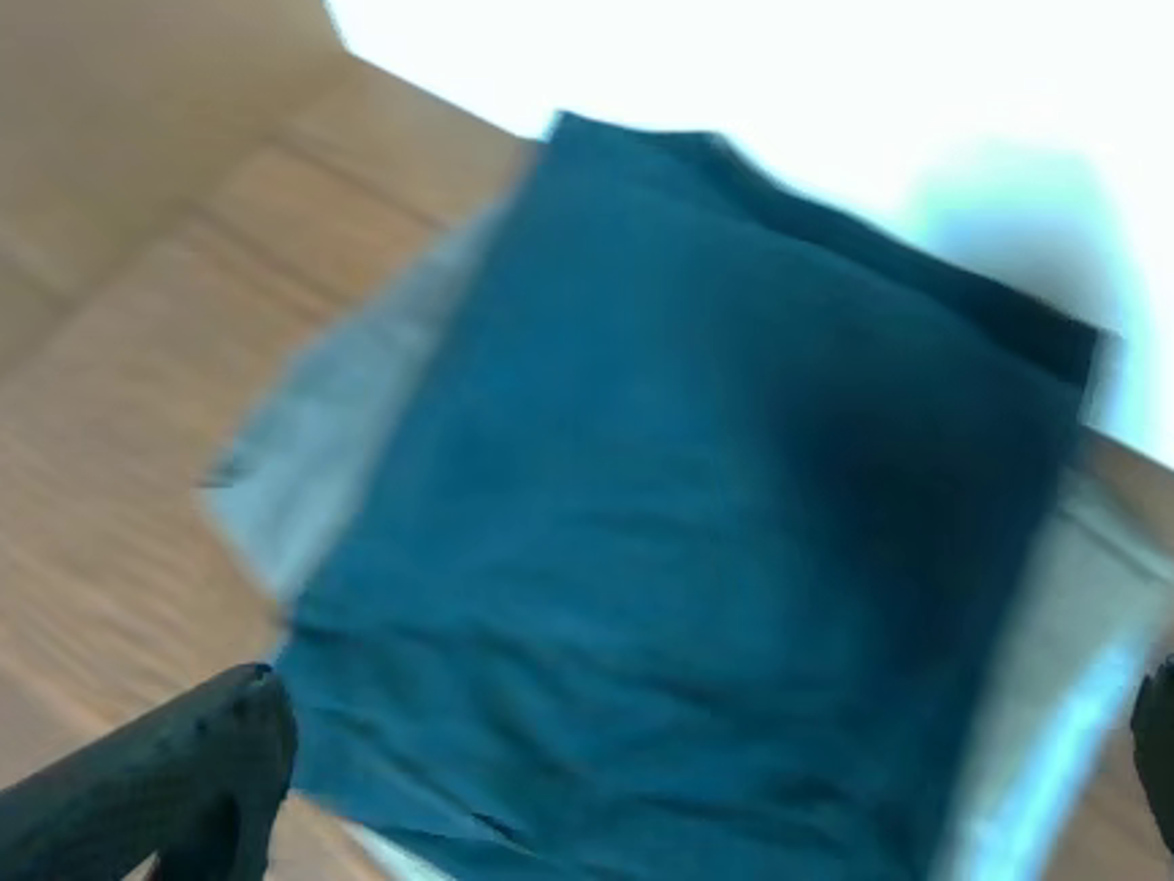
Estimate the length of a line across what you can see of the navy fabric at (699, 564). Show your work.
Real size: about 25.1 cm
Edge pixels: (405, 414), (975, 705)
Size in pixels = sqrt((975 - 405)^2 + (705 - 414)^2) = 640 px
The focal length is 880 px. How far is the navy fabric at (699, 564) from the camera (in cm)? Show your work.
Depth = focal length * real size / size in pixels = 880 * 25.1 / 640 = 34.5 cm
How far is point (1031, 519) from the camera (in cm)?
33.9
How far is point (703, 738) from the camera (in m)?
0.323
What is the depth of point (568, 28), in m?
0.401
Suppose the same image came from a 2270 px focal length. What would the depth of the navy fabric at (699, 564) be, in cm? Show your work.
Depth = focal length * real size / size in pixels = 2270 * 25.1 / 640 = 89.0 cm
